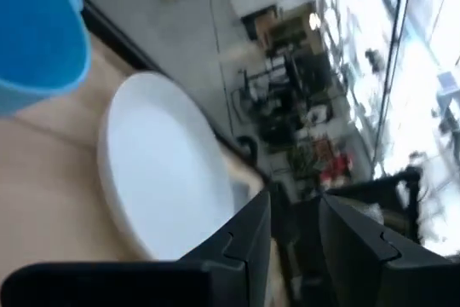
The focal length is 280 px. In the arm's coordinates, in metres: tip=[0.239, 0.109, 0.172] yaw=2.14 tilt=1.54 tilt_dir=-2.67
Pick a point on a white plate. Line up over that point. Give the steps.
White plate: at (161, 163)
Spot straight below the gripper: left of the picture
Error right in the picture ≈ 0.045 m
Error up in the picture ≈ 0.221 m
Picture right, in the arm's axes = (cos(yaw), sin(yaw)) = (cos(2.14), sin(2.14)) = (-0.539, 0.842)
Picture up, in the arm's axes = (-sin(yaw), cos(yaw)) = (-0.842, -0.539)
Move = error right * picture right + error up * picture up = 0.045 * (-0.539, 0.842) + 0.221 * (-0.842, -0.539) = (-0.210, -0.081) m
Target = tip + move = (0.239, 0.109) + (-0.210, -0.081) = (0.029, 0.028) m
Distance to move = sqrt((-0.210)^2 + (-0.081)^2) = 0.225 m
Lined up before the move (within 0.02 m)? 0.225 >= 0.02, so no
